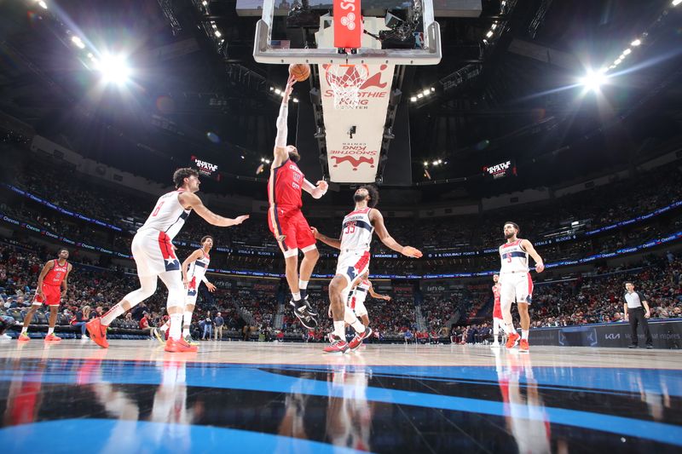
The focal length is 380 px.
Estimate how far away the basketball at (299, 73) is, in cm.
527.7
